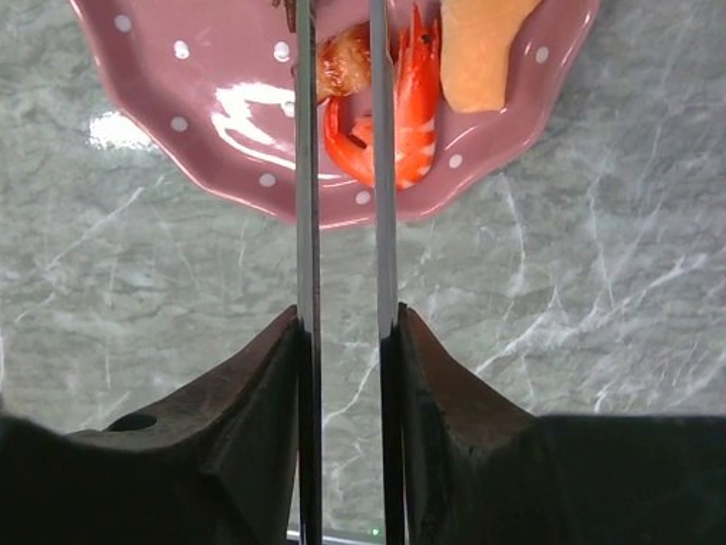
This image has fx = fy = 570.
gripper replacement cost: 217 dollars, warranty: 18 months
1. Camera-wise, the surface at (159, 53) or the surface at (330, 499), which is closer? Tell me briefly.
I'd say the surface at (159, 53).
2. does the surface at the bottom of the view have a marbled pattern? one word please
yes
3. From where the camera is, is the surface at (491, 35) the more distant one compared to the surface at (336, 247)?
Nope
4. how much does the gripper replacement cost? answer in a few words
217 dollars
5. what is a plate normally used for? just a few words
holding or serving food
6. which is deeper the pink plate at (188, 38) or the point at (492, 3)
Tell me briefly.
Probably the pink plate.
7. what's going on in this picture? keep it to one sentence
a gripper with two long metal fingers is reaching over a pink plate with white dots that holds a shrimp and other food, on a grey marbled surface.
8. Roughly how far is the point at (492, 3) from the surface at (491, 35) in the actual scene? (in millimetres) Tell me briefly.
~10 mm
